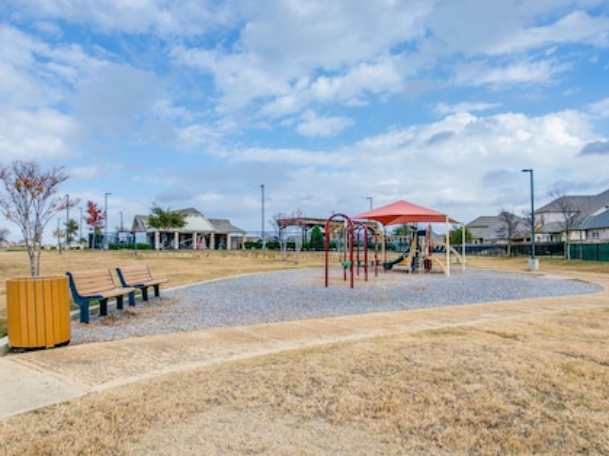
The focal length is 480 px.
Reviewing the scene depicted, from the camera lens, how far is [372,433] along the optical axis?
3.58 meters

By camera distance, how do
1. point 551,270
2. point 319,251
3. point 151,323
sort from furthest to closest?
point 319,251, point 551,270, point 151,323

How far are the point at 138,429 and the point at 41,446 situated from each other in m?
0.66

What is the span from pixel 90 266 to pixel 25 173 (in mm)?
10650

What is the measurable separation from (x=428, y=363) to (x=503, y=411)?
1.26m

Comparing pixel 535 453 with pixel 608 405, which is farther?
pixel 608 405

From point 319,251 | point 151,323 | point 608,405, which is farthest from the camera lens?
point 319,251

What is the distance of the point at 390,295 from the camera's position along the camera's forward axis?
41.6 feet

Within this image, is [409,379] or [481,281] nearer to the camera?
[409,379]

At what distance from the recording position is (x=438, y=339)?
258 inches

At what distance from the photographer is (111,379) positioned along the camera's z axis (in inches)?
185

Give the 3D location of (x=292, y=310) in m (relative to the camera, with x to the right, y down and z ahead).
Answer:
(-0.26, 1.71, 9.86)

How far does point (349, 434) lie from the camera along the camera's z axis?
3554 mm

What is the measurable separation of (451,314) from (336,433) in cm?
616

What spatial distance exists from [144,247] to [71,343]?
5252cm

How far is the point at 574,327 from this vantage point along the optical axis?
7.66 metres

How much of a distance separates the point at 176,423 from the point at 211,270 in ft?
58.4

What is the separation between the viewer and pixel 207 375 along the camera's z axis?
190 inches

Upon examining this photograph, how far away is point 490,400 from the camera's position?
422 cm

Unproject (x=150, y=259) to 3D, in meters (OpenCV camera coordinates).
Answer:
(-10.57, 2.17, 32.09)

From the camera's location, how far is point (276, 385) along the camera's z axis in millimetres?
4530

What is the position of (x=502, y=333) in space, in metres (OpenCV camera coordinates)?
(2.80, 1.52, 7.03)

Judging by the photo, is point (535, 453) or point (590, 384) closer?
point (535, 453)
